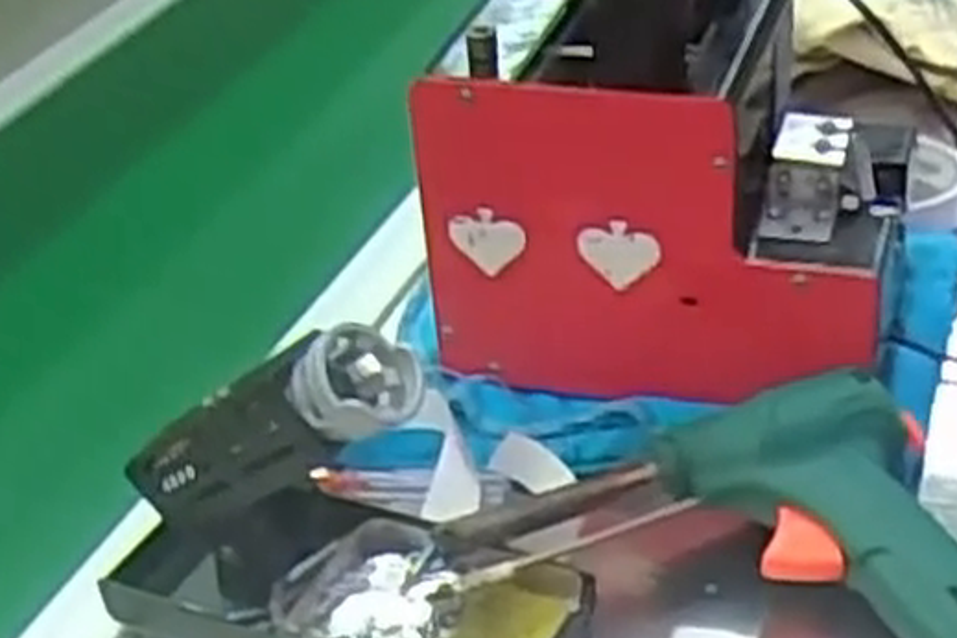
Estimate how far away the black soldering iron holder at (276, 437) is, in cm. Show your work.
Edge pixels: (151, 506), (405, 346)
Real size ≈ 9.8 cm
Apparent size = sqrt((405 - 151)^2 + (506 - 346)^2) = 300 px
Focal length ≈ 1450 px
Distance from the camera = focal length * real size / apparent size = 1450 * 9.8 / 300 = 47.4 cm
